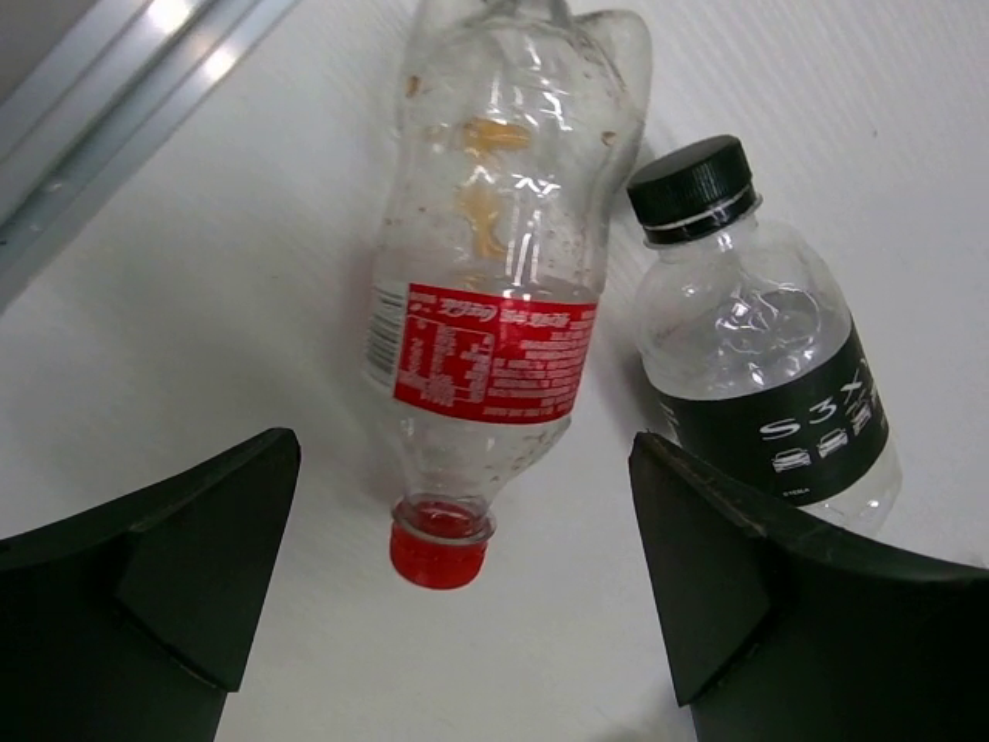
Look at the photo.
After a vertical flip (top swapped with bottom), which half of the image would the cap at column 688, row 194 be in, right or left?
Right
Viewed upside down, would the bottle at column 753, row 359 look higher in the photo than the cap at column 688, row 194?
Yes
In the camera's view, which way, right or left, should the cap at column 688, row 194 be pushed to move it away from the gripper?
Right
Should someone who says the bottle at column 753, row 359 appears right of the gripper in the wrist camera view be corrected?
No
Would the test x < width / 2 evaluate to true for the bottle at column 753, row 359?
No
